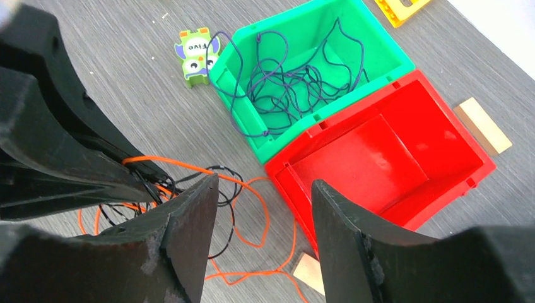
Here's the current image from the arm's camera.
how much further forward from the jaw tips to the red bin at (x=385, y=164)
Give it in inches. 4.4 in
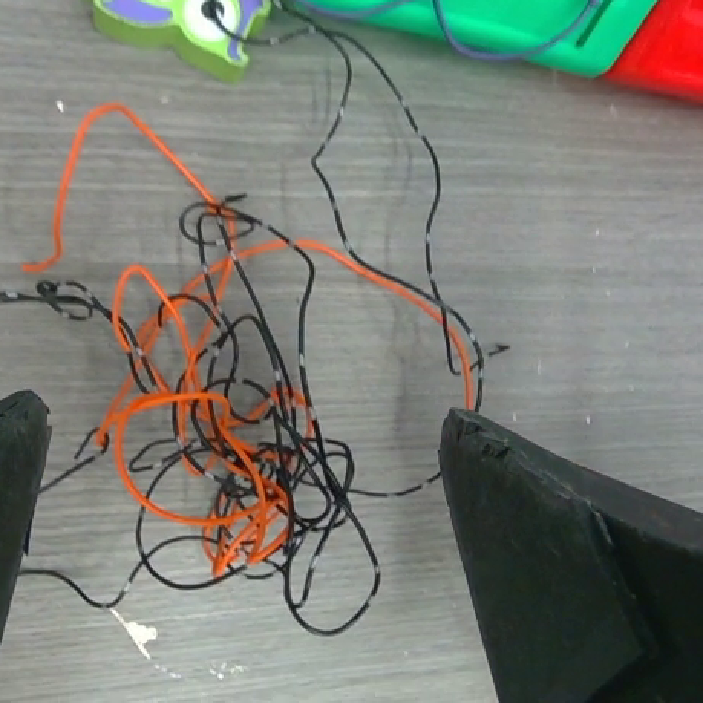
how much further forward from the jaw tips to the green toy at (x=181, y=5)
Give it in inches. 5.7 in
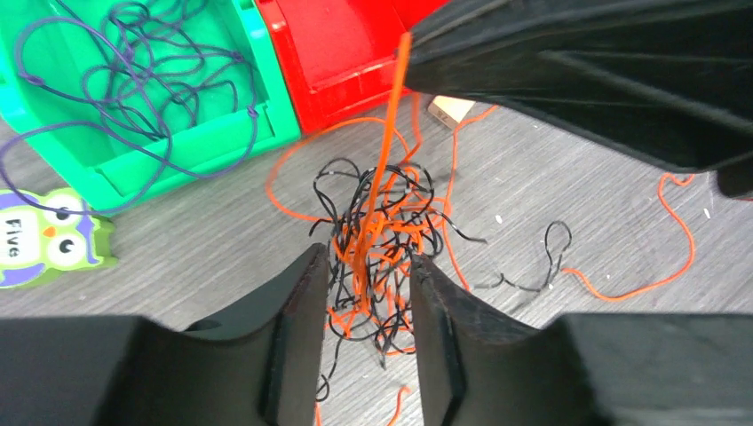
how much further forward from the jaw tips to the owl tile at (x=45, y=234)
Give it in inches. 1.8 in
